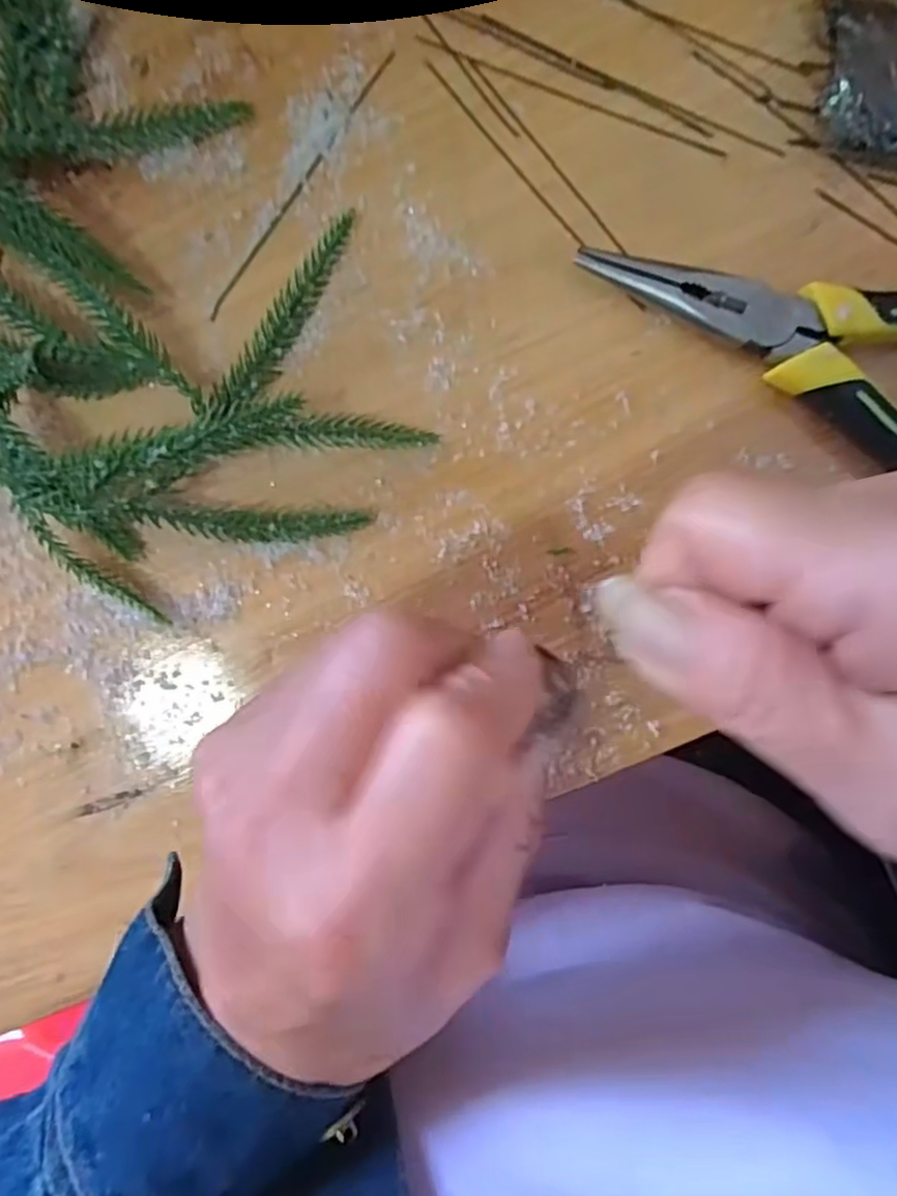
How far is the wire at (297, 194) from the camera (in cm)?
22.3
